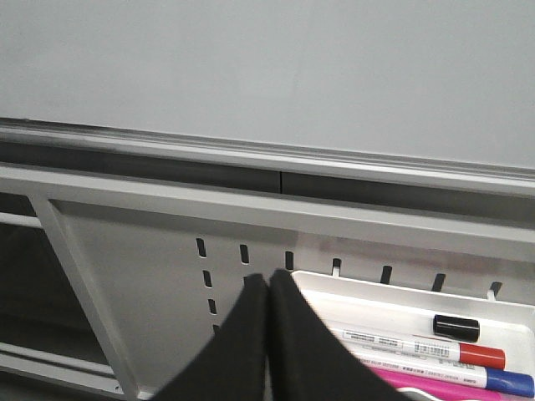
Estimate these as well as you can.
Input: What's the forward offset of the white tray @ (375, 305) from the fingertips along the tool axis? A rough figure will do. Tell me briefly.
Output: It's 19 centimeters.
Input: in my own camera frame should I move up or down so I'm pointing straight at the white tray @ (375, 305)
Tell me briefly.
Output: Shift down, then it points at the white tray @ (375, 305).
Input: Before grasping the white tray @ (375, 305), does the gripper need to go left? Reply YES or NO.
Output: NO
